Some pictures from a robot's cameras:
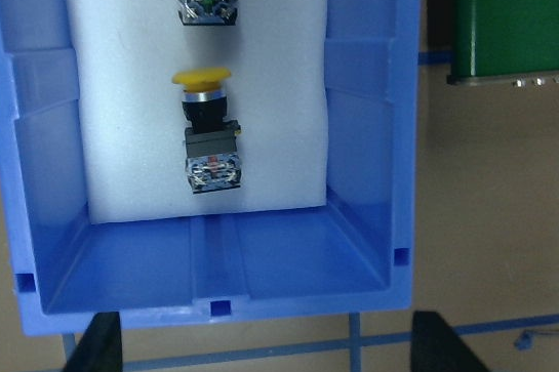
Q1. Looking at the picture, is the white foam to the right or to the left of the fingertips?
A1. left

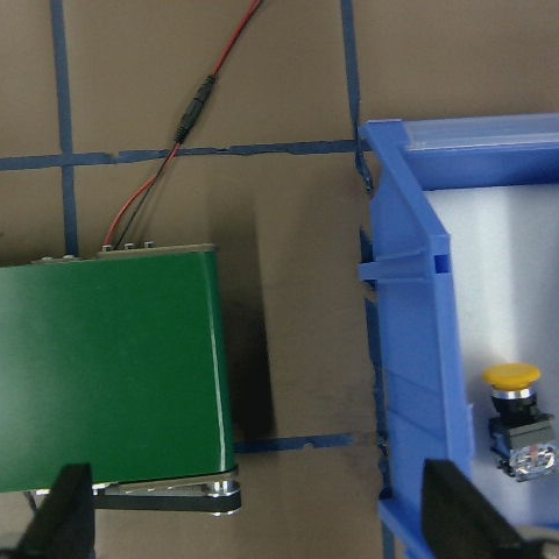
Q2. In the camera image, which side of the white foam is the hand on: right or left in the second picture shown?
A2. left

